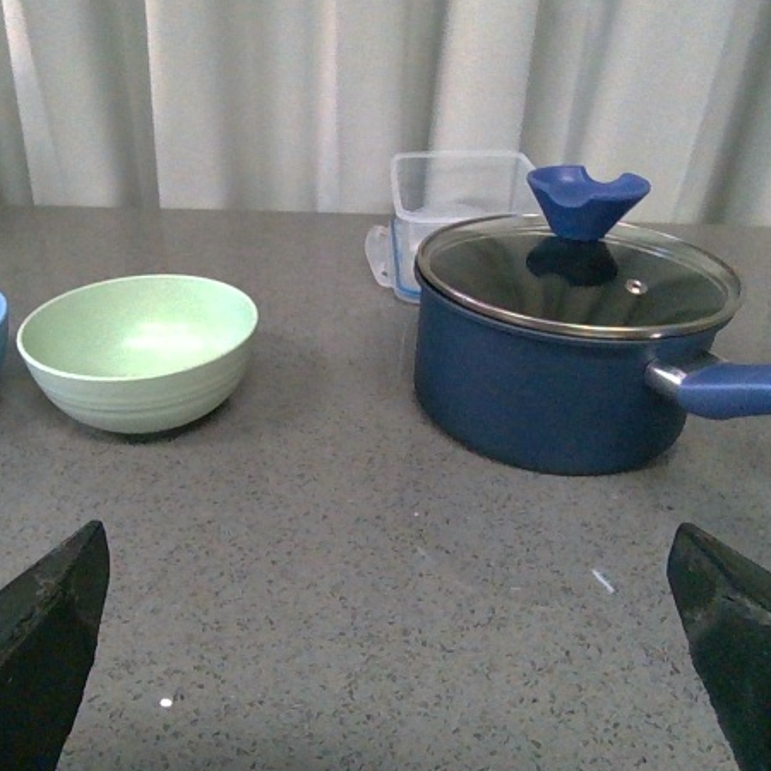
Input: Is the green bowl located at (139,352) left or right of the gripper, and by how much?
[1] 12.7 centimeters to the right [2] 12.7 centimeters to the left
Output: 2
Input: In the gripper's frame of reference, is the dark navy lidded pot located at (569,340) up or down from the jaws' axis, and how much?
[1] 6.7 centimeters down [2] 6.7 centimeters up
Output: 1
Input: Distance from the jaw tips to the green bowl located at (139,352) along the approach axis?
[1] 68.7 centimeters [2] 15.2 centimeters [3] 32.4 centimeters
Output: 3
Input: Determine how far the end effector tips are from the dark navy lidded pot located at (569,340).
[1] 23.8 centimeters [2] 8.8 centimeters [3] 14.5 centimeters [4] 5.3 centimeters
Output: 1
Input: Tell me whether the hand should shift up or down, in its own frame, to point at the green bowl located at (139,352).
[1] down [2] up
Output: 1
